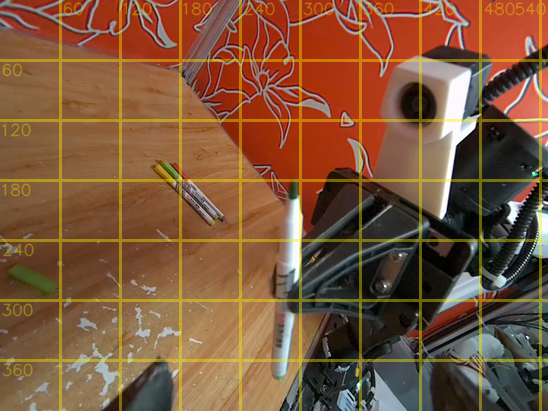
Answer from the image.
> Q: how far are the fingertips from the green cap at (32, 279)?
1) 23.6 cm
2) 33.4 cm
2
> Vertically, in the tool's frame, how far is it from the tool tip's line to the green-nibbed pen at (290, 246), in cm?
1.7 cm up
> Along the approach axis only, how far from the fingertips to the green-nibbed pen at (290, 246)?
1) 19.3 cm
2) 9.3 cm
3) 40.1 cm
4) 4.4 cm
4
